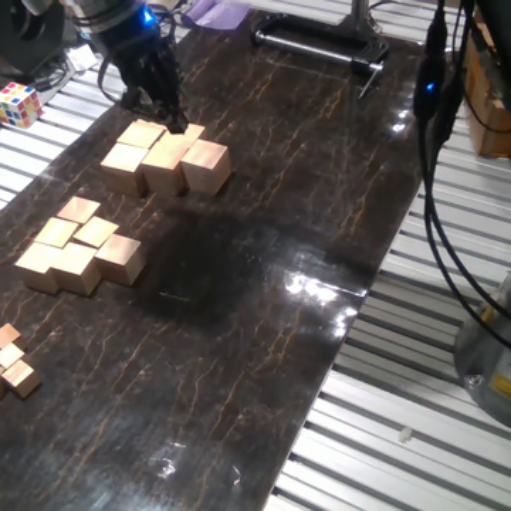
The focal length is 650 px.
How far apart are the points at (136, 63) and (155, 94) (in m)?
0.049
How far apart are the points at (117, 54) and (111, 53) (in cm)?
0.7
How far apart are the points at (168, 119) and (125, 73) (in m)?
0.090
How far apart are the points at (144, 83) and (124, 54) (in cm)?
4.4
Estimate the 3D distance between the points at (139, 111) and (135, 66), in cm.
5.2
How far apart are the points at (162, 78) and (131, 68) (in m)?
0.067
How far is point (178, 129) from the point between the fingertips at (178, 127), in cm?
1.5
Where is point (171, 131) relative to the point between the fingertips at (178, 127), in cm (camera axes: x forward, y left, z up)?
-1.6, 0.7, -0.8
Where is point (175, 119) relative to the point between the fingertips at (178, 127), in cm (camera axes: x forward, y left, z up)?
-2.5, 0.0, 0.4
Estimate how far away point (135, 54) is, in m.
0.725
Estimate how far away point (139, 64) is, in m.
0.749
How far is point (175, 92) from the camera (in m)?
0.815
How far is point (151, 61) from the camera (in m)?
0.769
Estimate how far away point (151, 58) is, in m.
0.769
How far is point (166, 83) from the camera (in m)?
0.798
